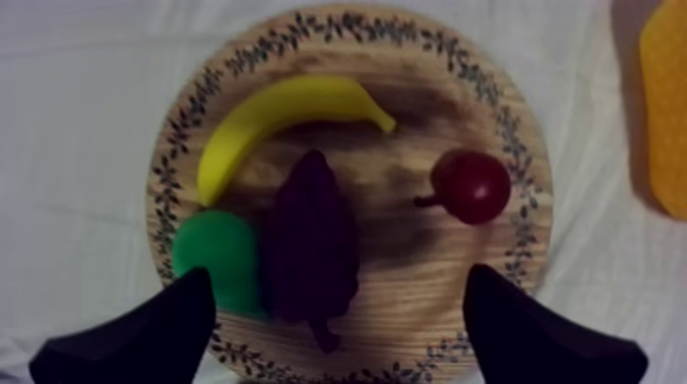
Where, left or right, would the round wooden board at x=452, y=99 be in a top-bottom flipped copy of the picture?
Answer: right
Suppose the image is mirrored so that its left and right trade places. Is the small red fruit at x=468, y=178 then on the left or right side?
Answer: left
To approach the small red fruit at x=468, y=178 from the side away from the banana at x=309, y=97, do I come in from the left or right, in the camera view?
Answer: right
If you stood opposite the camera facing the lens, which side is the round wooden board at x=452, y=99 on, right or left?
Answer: left
